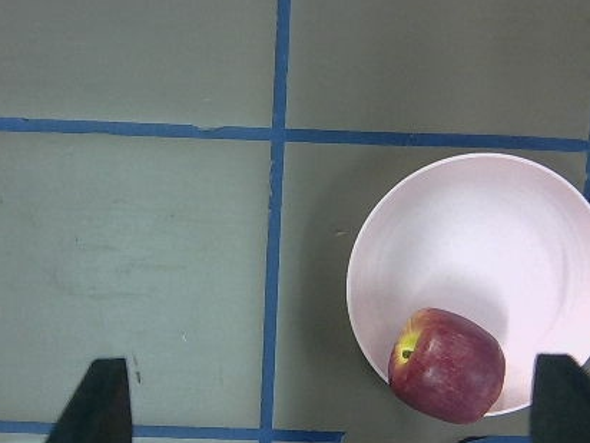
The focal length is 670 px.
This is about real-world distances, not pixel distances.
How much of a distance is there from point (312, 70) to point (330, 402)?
0.843 feet

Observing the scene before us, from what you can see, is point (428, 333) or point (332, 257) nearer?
point (428, 333)

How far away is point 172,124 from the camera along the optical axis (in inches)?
19.57

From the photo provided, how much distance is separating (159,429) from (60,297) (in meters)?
0.130

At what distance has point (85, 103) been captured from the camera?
1.618 ft

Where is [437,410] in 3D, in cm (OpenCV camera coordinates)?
(9.7, 12.9, 46.2)

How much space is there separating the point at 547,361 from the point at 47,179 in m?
0.435

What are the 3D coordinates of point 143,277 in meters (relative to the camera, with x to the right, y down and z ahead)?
(-0.116, 0.043, 0.513)

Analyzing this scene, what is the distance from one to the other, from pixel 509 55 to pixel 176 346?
1.096ft

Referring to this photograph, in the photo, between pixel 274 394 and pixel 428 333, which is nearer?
pixel 428 333

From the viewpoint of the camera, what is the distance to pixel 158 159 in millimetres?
500

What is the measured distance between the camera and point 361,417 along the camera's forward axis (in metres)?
0.534

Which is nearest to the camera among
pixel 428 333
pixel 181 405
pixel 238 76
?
pixel 428 333

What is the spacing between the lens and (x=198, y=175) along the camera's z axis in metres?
0.503

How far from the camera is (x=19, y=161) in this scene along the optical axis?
49.7 cm

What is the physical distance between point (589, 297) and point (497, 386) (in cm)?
10.8

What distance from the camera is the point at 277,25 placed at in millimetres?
489

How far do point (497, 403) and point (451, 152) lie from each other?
7.61 inches

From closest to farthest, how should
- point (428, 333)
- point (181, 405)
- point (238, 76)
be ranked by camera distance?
point (428, 333), point (238, 76), point (181, 405)

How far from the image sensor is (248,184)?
0.505 meters

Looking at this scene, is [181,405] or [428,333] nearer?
[428,333]

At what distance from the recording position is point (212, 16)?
487 mm

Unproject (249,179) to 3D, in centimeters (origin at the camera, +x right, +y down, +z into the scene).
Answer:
(-3.4, -3.1, 50.5)
